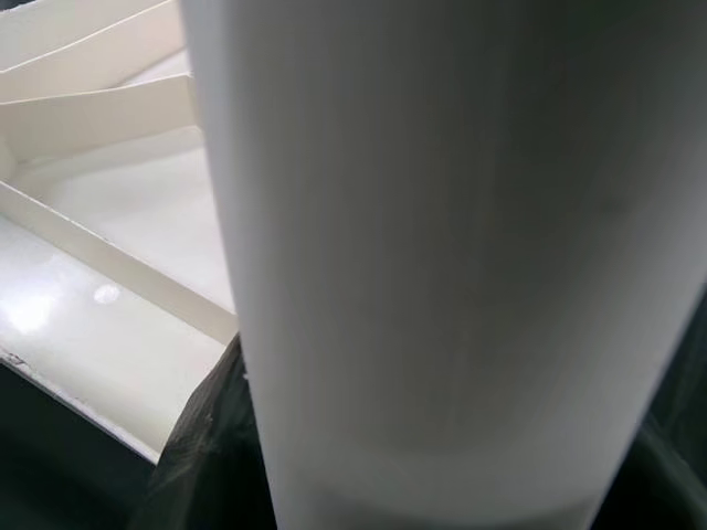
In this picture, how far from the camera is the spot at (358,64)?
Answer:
4.3cm
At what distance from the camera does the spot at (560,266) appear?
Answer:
5.0cm
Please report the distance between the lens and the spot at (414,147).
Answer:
4.5cm
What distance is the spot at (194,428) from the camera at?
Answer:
6.1cm
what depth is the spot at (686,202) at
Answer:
5.4cm
